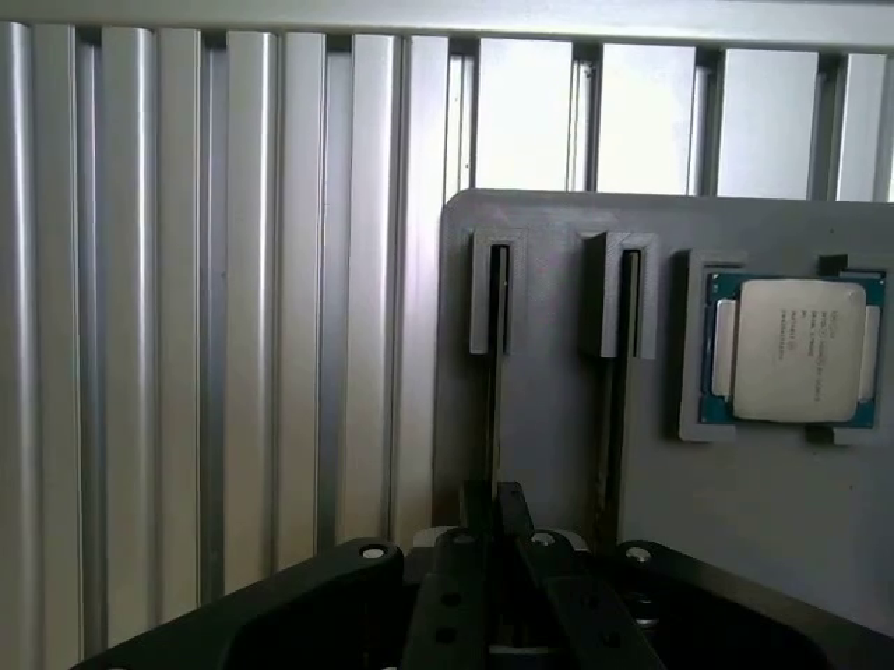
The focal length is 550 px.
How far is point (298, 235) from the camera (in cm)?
18.0
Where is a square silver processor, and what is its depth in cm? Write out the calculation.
Location: (802, 327)
Edge pixels: (799, 279), (799, 422)
Apparent size = 422 - 279 = 143 px
True size ≈ 4.2 cm
Depth = focal length × true size / apparent size = 550 × 4.2 / 143 = 16.2 cm
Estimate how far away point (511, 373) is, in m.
0.17
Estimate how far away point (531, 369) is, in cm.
17.4
